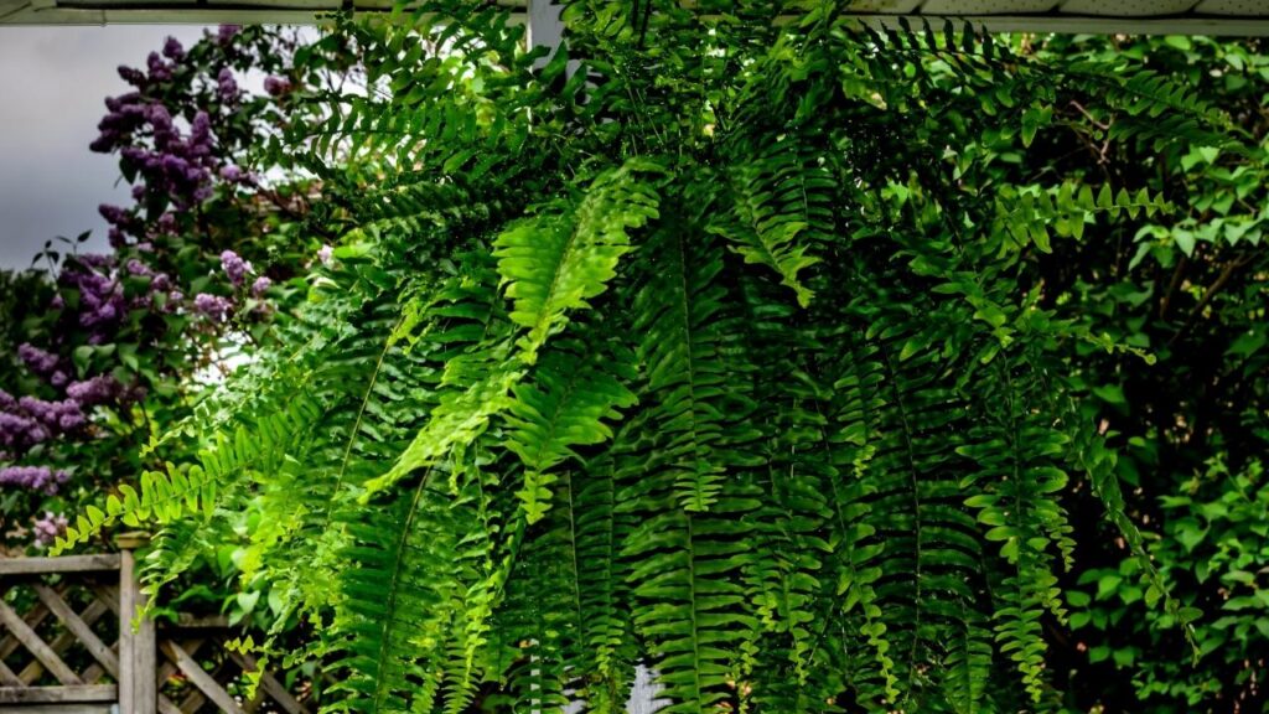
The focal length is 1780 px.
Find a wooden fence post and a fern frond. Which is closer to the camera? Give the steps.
Wooden fence post: at (138, 636), depth ≈ 330.4 cm
Fern frond: at (573, 251), depth ≈ 171.8 cm
Comparison: 171.8 < 330.4
Answer: fern frond
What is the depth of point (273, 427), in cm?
183.4
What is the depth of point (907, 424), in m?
1.767
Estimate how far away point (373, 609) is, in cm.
172.1
